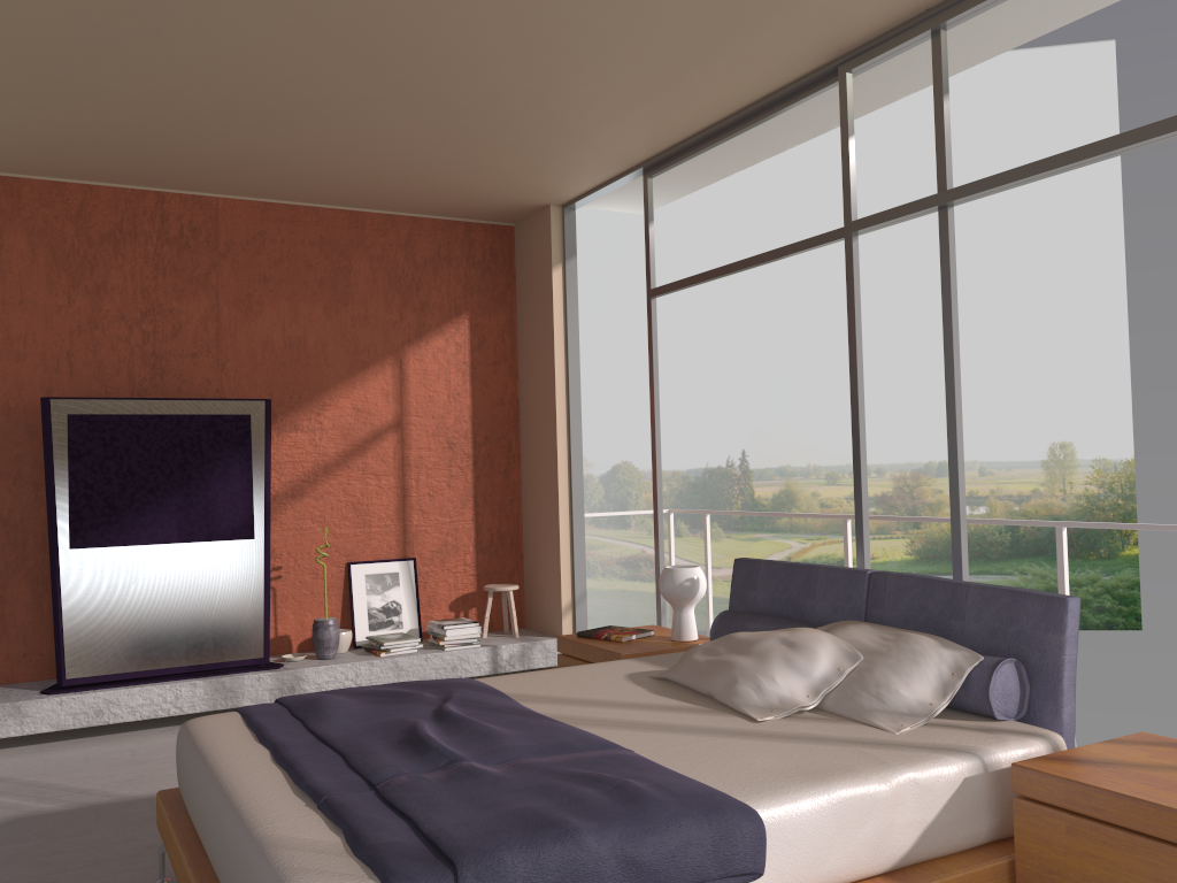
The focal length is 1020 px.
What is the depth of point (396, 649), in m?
6.410
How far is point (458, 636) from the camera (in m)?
6.567
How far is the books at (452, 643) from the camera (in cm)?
658.4
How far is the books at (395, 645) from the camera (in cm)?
640.8
